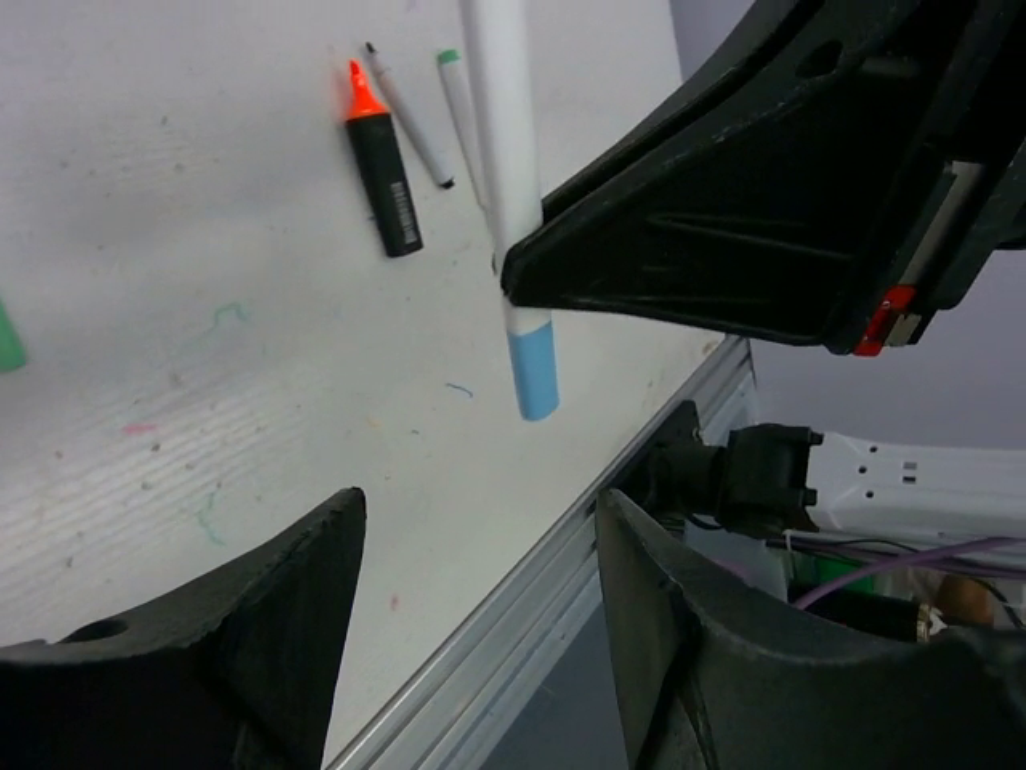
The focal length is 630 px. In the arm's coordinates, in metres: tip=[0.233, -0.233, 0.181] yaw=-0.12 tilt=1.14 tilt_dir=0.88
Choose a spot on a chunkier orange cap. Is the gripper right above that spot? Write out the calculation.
Chunkier orange cap: at (364, 105)
Going straight down, the gripper lands at: (176, 455)
Offset right in the picture ~ 0.082 m
Offset up in the picture ~ 0.176 m
Picture right, in the arm's axes = (cos(yaw), sin(yaw)) = (cos(-0.12), sin(-0.12)) = (0.993, -0.120)
Picture up, in the arm's axes = (-sin(yaw), cos(yaw)) = (0.120, 0.993)
Move = offset right * picture right + offset up * picture up = 0.082 * (0.993, -0.120) + 0.176 * (0.120, 0.993) = (0.103, 0.165) m
New position = tip + move = (0.233, -0.233) + (0.103, 0.165) = (0.336, -0.068) m
Length of the move = sqrt(0.103**2 + 0.165**2) = 0.195 m
Lined up (within 0.02 m)? 0.195 >= 0.02, so no
